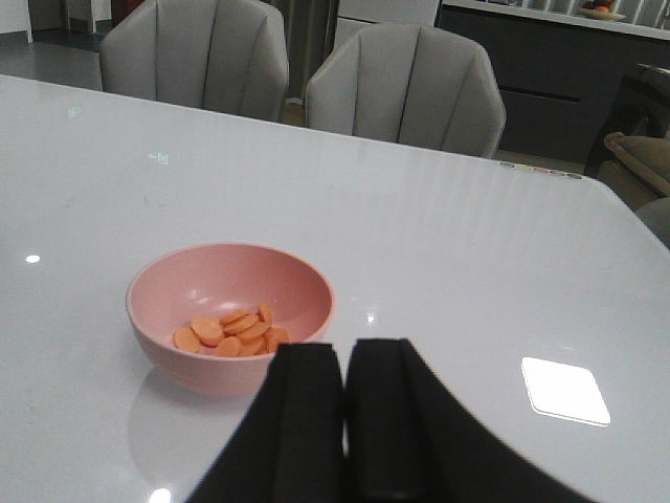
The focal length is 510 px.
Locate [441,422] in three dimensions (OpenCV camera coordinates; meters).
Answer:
(0.018, 0.030, 0.086)

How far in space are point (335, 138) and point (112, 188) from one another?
15.61 inches

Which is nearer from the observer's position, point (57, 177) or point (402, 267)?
point (402, 267)

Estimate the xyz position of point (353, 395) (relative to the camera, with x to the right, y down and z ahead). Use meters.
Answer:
(0.004, 0.030, 0.101)

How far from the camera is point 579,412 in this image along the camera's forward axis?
37.5 cm

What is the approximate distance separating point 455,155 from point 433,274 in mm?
408

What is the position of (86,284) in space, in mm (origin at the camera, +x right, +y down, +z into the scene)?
(-202, 37, 427)

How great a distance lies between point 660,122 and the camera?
160.5 cm

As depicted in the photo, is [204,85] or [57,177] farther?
[204,85]

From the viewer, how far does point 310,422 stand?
91 millimetres

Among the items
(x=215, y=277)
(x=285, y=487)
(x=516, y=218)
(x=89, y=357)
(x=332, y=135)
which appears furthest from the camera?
(x=332, y=135)

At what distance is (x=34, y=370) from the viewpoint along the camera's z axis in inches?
13.35

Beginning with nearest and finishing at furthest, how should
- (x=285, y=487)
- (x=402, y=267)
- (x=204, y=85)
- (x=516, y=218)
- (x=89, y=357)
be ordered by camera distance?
1. (x=285, y=487)
2. (x=89, y=357)
3. (x=402, y=267)
4. (x=516, y=218)
5. (x=204, y=85)

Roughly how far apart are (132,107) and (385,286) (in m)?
0.61

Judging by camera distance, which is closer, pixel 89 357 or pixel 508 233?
pixel 89 357

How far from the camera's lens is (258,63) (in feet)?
4.12

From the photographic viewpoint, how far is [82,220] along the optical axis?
0.52 metres

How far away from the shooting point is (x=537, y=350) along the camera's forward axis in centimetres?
43.3

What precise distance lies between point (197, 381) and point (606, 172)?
1509mm

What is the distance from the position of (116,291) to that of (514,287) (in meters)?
0.37

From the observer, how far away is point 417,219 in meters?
0.63

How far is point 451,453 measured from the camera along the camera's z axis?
3.07 inches

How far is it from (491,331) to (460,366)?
0.210ft
